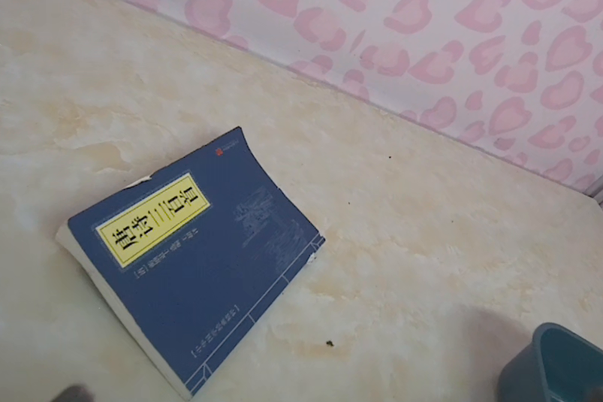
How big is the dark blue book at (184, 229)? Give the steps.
Physical span ≈ 12.7 cm
Edges: (145, 179), (256, 321)
Span in pixels = √((256 - 145)² + (321 - 179)²) = 180 px
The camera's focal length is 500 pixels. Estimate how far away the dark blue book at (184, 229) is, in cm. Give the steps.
Depth = focal length × physical span / span in pixels = 500 × 12.7 / 180 = 35.3 cm
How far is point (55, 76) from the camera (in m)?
0.433
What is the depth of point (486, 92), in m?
0.785
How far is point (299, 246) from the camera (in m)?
0.440
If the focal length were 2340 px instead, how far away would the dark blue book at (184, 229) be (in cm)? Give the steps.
Depth = focal length × physical span / span in pixels = 2340 × 12.7 / 180 = 165.1 cm
